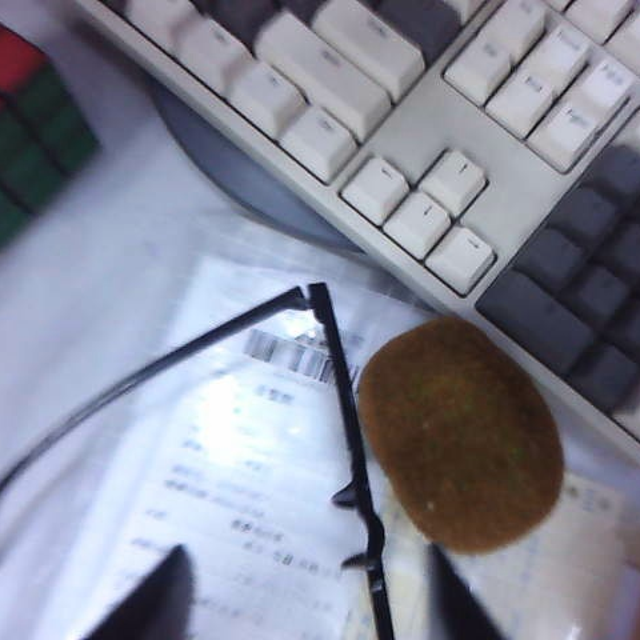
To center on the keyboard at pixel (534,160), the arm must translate right.
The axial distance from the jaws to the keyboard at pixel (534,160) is 15.1 cm.
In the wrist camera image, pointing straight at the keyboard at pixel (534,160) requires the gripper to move up.
